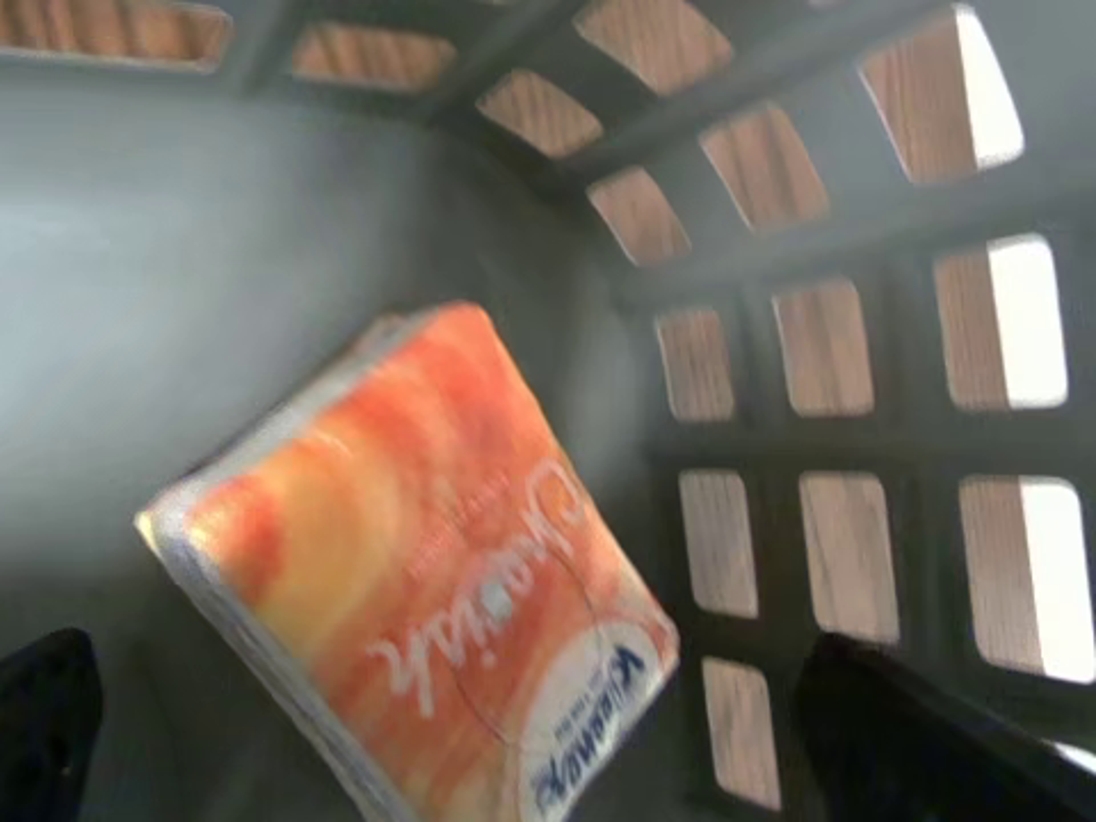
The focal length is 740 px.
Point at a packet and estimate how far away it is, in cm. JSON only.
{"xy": [384, 544], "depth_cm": 9.7}
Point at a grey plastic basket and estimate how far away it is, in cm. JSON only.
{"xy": [51, 252], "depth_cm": 10.0}
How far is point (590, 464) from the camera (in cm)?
14.3
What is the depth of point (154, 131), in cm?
10.4
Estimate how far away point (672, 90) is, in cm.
10.8
